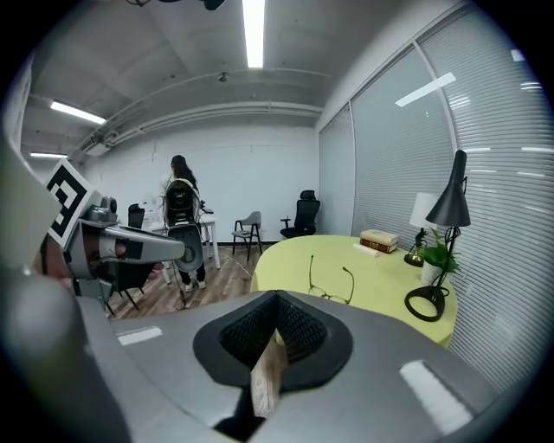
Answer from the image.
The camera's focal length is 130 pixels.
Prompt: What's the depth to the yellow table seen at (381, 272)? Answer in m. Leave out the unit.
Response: 0.493

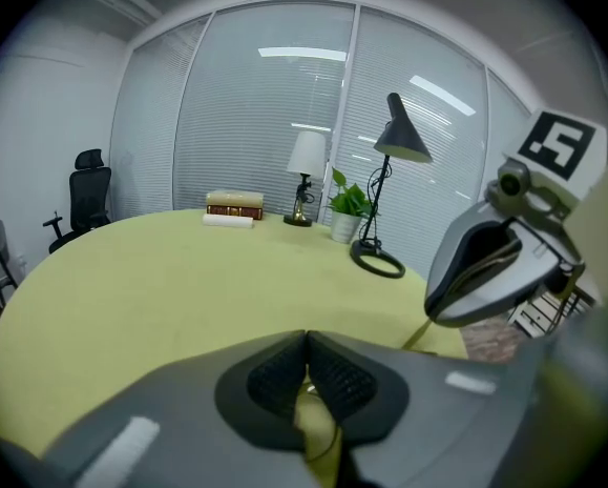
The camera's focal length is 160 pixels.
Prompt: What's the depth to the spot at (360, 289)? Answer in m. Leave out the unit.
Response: 0.272

